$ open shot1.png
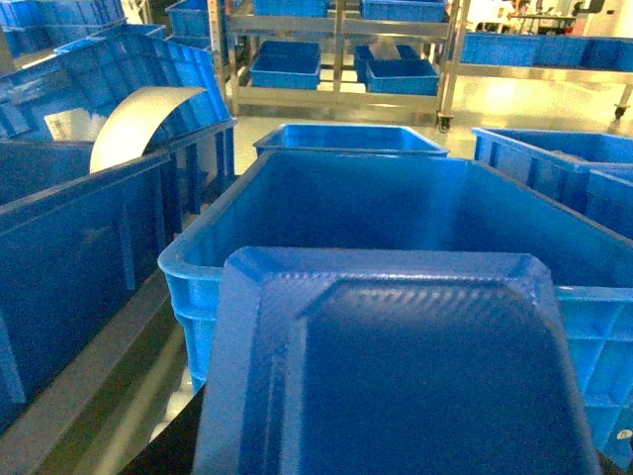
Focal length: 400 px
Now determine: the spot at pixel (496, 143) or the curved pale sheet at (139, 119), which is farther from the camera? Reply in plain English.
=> Checking the spot at pixel (496, 143) against the curved pale sheet at (139, 119), the farther from the camera turns out to be the spot at pixel (496, 143).
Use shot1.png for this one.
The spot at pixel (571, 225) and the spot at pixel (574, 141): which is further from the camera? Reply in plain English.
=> Between the spot at pixel (571, 225) and the spot at pixel (574, 141), the greater distance from the camera belongs to the spot at pixel (574, 141).
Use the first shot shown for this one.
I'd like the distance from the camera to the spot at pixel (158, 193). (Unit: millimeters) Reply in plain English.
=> The camera is separated from the spot at pixel (158, 193) by 549 mm.
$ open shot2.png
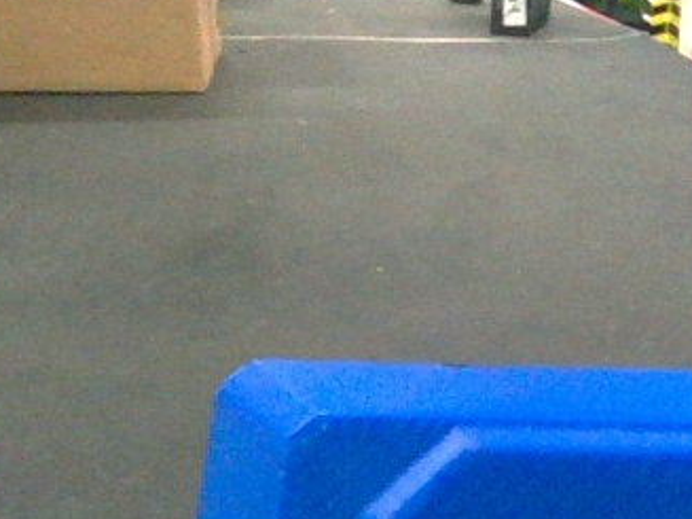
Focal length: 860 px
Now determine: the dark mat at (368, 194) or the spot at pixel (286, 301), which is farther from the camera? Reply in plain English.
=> Of the pair the dark mat at (368, 194) and the spot at pixel (286, 301), the one farther out is the dark mat at (368, 194).
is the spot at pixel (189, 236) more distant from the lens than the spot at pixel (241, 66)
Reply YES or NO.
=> NO
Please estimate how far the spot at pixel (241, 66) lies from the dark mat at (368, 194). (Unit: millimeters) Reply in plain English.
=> From the spot at pixel (241, 66) to the dark mat at (368, 194) it is 541 mm.
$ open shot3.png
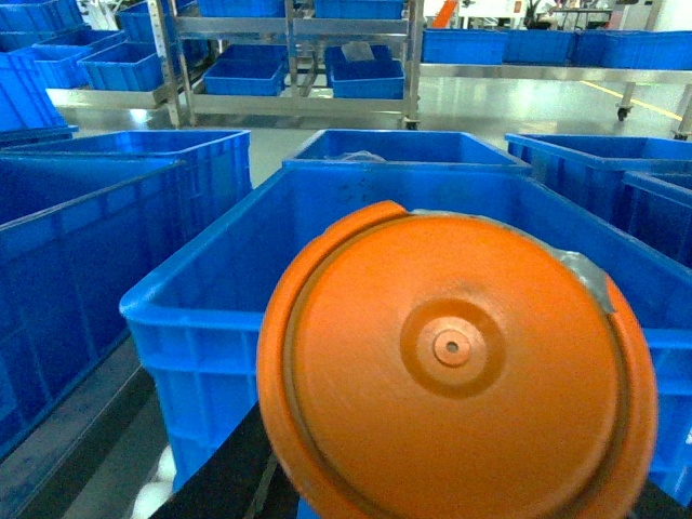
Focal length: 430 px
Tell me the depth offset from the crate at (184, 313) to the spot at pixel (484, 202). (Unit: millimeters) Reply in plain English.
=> Relative to the crate at (184, 313), the spot at pixel (484, 202) is further back by 392 mm.
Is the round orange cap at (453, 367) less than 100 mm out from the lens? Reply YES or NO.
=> YES
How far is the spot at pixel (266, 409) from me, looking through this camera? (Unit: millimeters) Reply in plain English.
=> The spot at pixel (266, 409) appears at a camera distance of 66 mm.
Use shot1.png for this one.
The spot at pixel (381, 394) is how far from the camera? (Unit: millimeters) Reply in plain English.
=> In camera coordinates, the spot at pixel (381, 394) has a depth of 67 mm.
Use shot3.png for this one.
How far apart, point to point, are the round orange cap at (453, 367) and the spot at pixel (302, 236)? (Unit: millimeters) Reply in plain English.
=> Measured in 3D, the distance from the round orange cap at (453, 367) to the spot at pixel (302, 236) is 557 mm.
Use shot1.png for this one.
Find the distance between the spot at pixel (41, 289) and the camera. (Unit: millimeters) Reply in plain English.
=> The distance between the lens and the spot at pixel (41, 289) is 330 mm.
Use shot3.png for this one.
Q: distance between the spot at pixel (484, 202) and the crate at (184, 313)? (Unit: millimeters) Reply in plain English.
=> The straight-line distance between the spot at pixel (484, 202) and the crate at (184, 313) is 483 mm.
